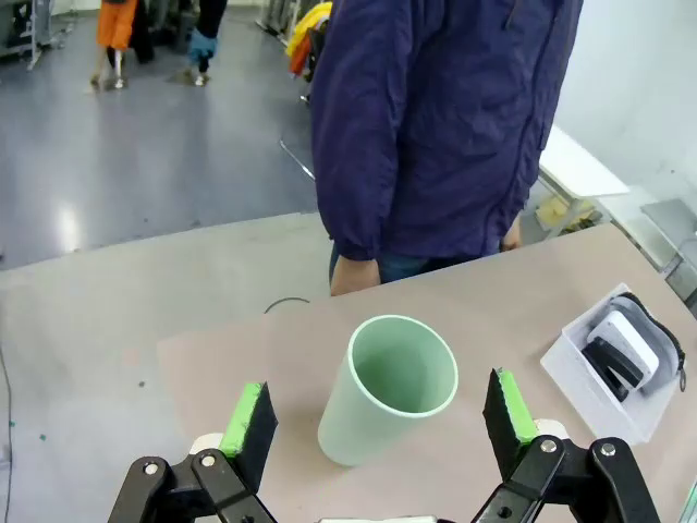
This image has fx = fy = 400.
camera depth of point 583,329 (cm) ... 62
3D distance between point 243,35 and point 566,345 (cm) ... 539
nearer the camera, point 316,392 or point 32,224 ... point 316,392
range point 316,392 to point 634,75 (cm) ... 354
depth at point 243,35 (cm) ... 447
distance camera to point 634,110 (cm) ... 264
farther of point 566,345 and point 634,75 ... point 634,75
